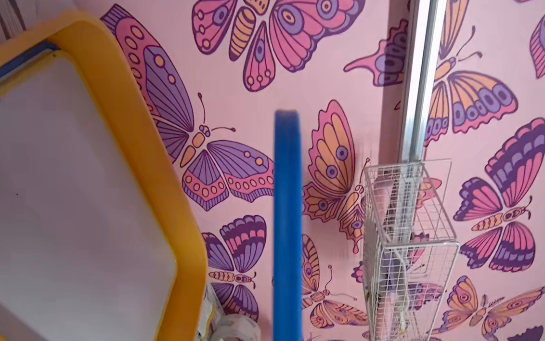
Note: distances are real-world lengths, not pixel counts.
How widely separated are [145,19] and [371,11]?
27.0 cm

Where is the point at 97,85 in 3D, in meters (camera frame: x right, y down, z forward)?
(-0.172, -0.076, 0.341)

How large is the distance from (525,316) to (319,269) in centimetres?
56.3

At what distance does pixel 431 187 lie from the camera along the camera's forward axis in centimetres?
50.0

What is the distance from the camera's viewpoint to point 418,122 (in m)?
0.44

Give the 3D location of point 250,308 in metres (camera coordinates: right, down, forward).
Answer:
(-0.055, 0.319, 0.771)

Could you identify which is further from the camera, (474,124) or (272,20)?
(474,124)

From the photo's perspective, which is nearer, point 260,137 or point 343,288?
point 260,137

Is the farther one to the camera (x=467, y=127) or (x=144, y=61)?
(x=467, y=127)

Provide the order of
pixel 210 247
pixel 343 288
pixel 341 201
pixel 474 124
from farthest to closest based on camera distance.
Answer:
pixel 343 288 → pixel 210 247 → pixel 341 201 → pixel 474 124

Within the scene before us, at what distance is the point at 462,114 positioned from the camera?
470 millimetres

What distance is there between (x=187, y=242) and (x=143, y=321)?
11.7 centimetres

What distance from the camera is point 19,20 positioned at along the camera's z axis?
314 millimetres

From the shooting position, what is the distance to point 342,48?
1.400 feet

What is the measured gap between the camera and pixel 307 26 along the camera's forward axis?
41.4 cm

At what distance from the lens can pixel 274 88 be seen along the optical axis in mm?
459

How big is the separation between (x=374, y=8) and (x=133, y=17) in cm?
28.5

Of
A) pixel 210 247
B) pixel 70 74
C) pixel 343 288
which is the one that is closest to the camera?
pixel 70 74

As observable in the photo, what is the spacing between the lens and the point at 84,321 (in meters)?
0.29

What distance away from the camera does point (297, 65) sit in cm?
44.2

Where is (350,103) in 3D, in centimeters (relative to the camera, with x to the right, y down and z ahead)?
(11.1, -8.7, 46.8)

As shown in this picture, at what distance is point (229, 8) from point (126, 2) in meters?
0.12

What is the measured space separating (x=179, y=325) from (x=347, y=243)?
13.95 inches
